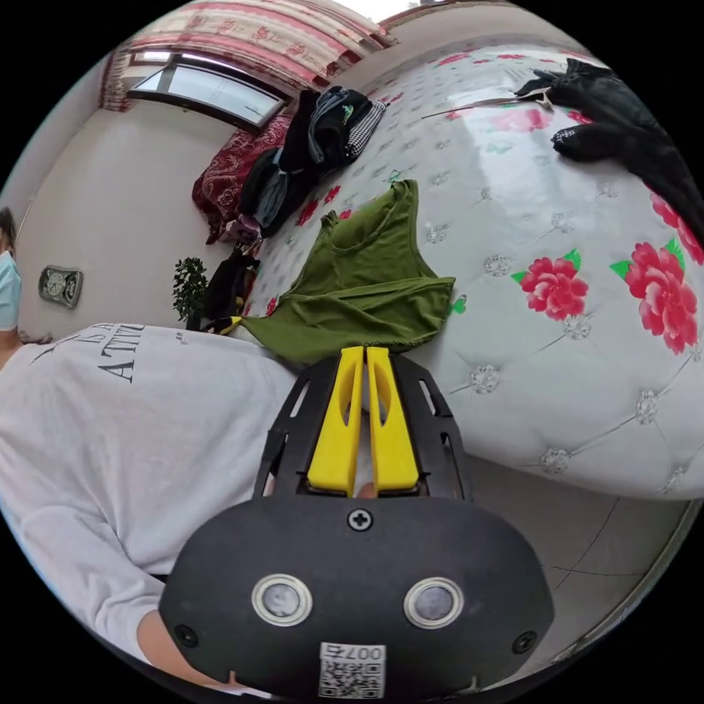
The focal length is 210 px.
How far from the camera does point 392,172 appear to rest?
1.527 feet

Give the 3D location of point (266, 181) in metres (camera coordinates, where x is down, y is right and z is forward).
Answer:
(-0.851, -0.429, 0.820)

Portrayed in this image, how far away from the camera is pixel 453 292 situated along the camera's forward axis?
0.292 m

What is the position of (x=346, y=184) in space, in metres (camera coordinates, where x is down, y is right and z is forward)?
(-0.606, -0.021, 0.639)

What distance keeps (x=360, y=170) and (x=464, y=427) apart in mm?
823

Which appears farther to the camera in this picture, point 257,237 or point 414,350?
point 257,237

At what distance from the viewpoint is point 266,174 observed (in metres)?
0.788

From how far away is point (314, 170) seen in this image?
718mm

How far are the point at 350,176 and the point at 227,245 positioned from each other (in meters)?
1.714

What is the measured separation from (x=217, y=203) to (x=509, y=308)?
212.4 cm

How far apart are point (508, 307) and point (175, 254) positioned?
2.355m

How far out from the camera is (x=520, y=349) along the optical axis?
210 mm

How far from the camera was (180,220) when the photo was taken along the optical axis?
140.1 cm

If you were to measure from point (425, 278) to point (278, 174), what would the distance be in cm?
100.1

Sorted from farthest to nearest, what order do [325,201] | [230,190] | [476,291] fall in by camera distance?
[230,190] > [325,201] > [476,291]

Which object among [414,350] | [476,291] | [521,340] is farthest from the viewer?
[414,350]

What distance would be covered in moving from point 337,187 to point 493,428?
2.933ft

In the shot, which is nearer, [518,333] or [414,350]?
[518,333]

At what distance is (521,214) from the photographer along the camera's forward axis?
0.224m

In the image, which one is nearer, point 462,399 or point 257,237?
point 462,399

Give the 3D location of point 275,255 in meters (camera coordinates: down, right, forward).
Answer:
(-0.486, -0.387, 0.978)

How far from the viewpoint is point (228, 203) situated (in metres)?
1.356

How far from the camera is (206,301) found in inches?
44.20
